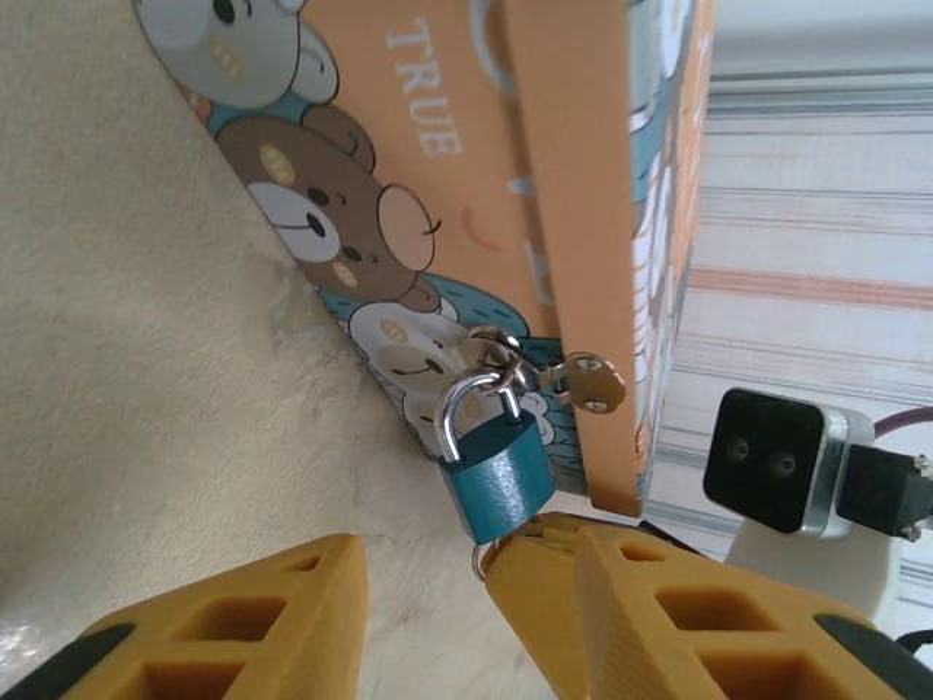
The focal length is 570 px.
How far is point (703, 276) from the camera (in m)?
0.72
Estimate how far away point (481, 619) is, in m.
0.28
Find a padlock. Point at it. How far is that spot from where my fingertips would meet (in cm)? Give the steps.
Where the fingertips would meet: at (465, 553), depth ≈ 9.4 cm
Padlock: at (496, 473), depth ≈ 12.5 cm
Forward = object depth − fingertip depth = 12.5 − 9.4 = 3.1 cm
Right of the fingertips ≈ 0.7 cm
Down from the fingertips ≈ -0.6 cm
Distance = √(forward² + right² + down²) = √(3.1² + 0.7² + (-0.6)²) = 3.2 cm
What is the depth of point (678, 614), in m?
0.07
